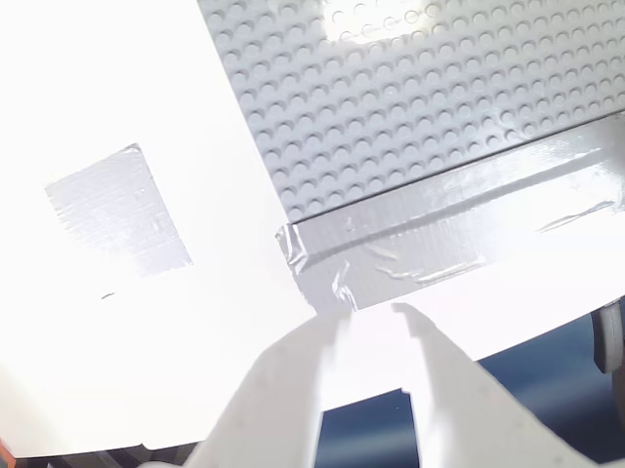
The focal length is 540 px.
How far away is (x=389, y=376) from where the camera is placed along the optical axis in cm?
24.7

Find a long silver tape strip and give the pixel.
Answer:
(430, 245)
